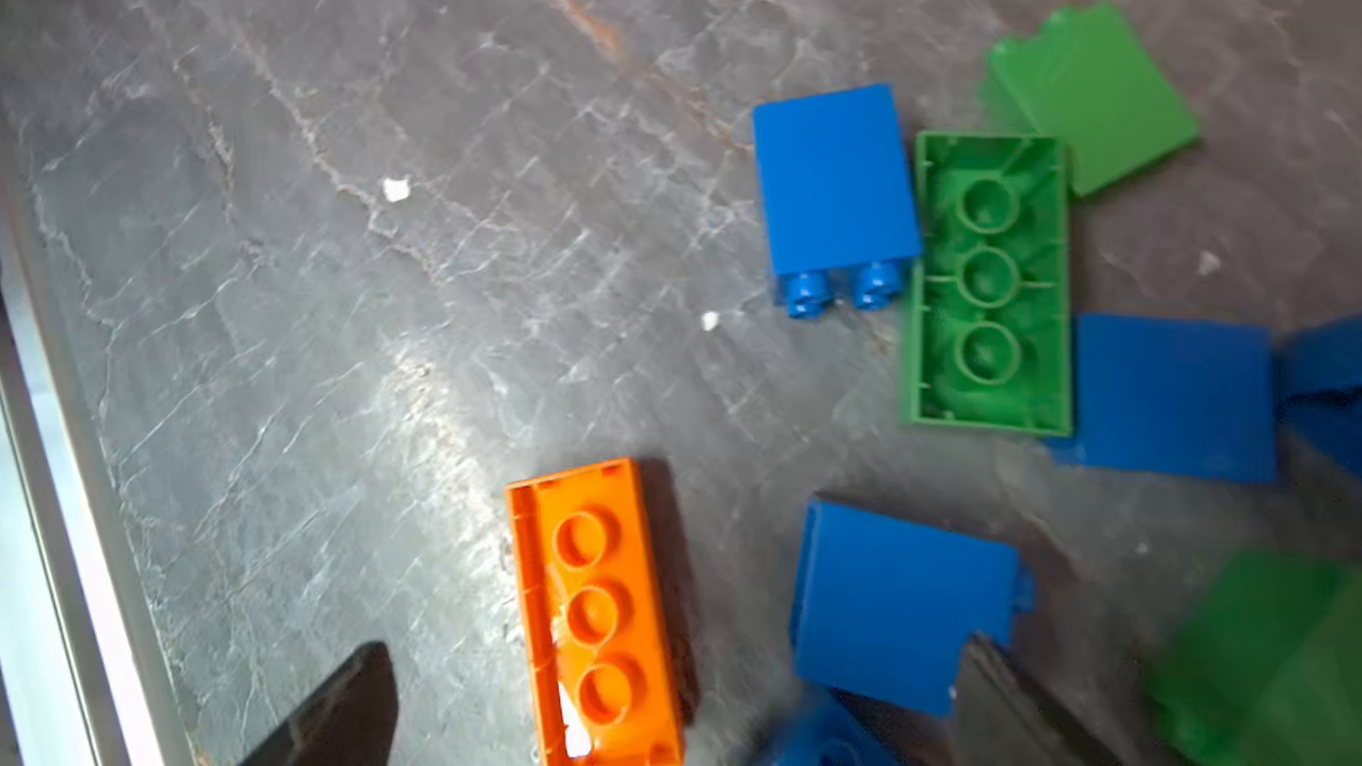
Keeping the single orange brick @ 599,620 where it is, which way must the blue brick @ 901,600 be moved to reach it, right or left? Left.
Is the blue brick @ 901,600 narrower than 60 mm or not? Yes.
